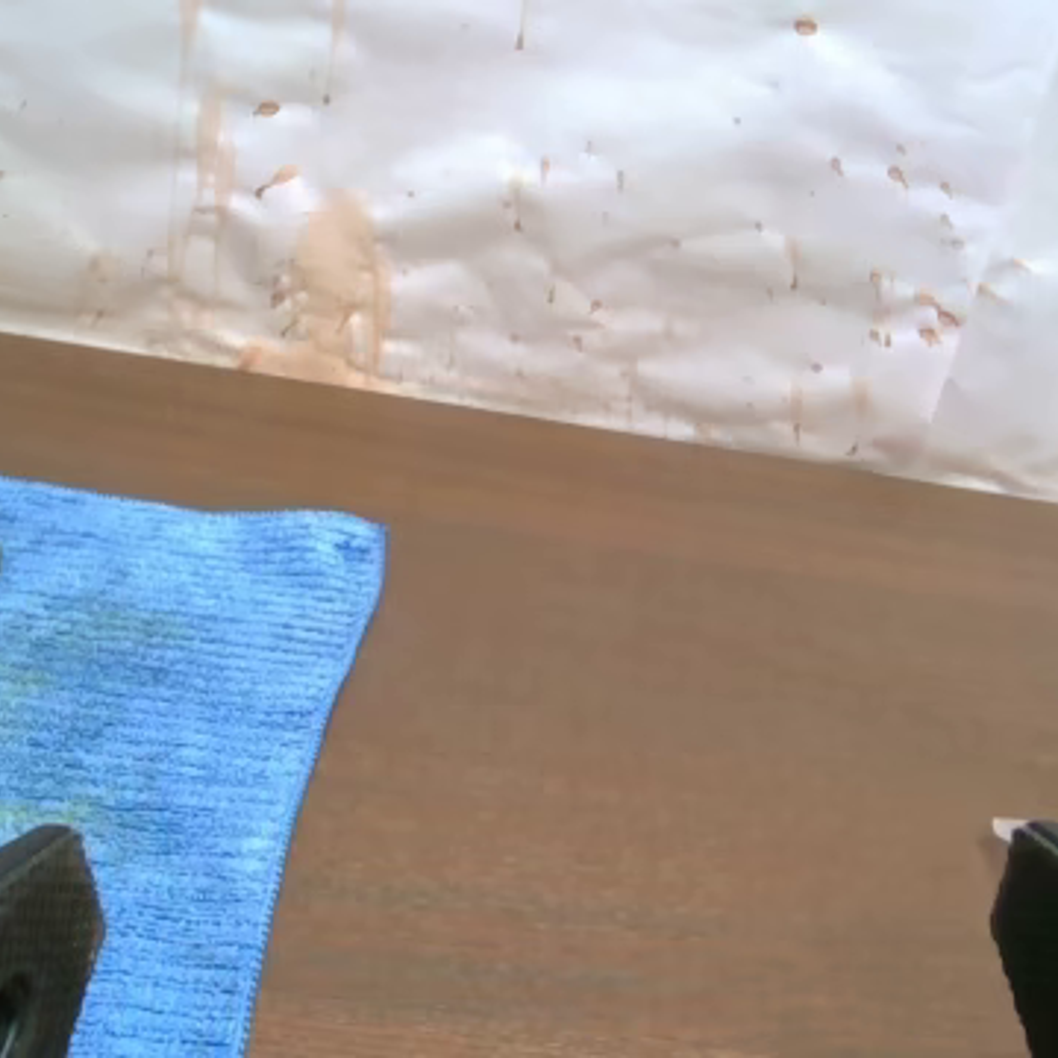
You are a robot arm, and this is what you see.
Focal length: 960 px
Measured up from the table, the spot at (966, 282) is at 13.0 centimeters.
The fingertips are 17.2 centimeters off the table.
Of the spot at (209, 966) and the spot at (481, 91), the spot at (209, 966) is lower.
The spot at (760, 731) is 0.0 centimeters above the table.
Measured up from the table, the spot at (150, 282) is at 4.4 centimeters.
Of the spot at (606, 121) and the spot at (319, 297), the spot at (319, 297) is lower.
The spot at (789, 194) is 16.2 centimeters above the table.
